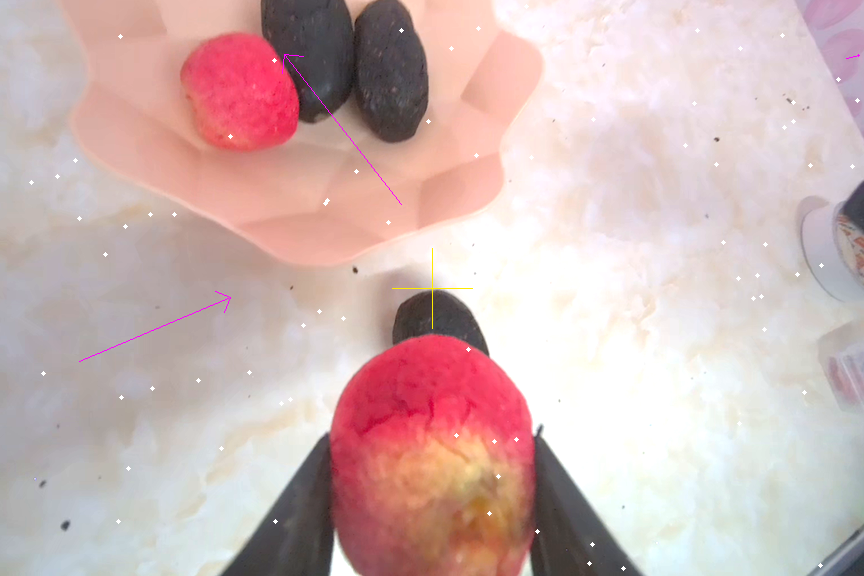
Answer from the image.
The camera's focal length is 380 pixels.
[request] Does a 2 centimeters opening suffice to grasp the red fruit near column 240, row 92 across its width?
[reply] nope
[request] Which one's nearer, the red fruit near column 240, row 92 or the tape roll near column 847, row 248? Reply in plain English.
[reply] The red fruit sits closer.
